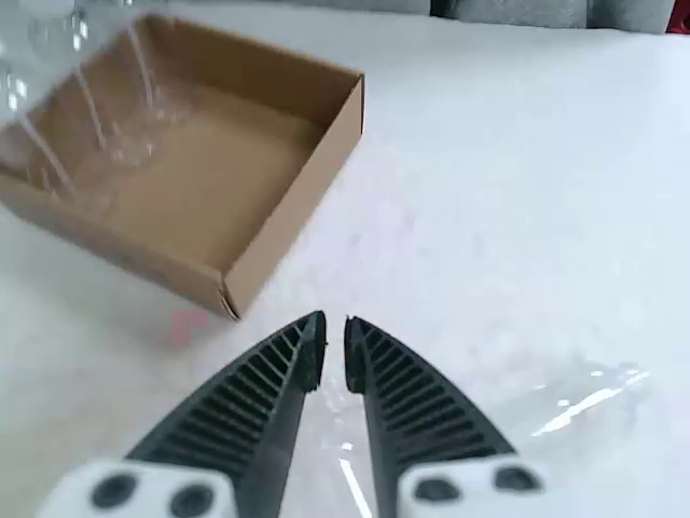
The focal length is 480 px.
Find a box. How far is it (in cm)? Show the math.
Location: (226, 161)
Edges: (115, 263), (228, 34)
Apparent span = sqrt((228 - 115)^2 + (263 - 34)^2) = 255 px
Physical span ≈ 17.5 cm
Depth = focal length * physical span / apparent span = 480 * 17.5 / 255 = 32.9 cm
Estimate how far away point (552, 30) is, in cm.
45.1
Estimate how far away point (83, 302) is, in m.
0.29
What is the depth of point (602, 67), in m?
0.43
